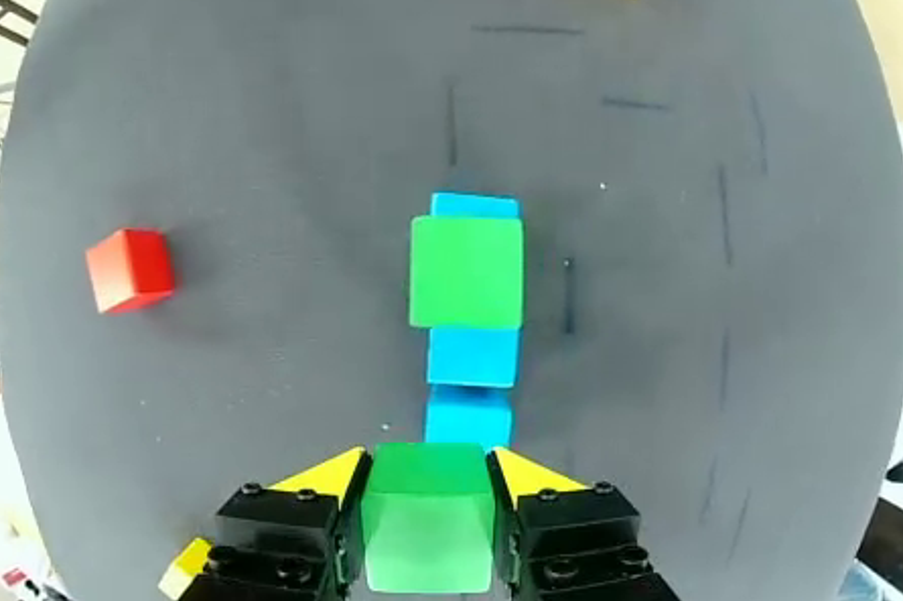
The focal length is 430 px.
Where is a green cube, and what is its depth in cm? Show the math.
Pixel: (467, 260)
Edges: (410, 272), (522, 272)
Size in pixels = 522 - 410 = 112 px
Real size ~ 2.9 cm
Depth = focal length * real size / size in pixels = 430 * 2.9 / 112 = 11.1 cm
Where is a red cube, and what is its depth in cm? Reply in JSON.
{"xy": [130, 266], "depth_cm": 14.5}
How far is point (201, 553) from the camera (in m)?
0.173
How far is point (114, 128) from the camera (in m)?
0.172
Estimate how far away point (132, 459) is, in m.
0.182
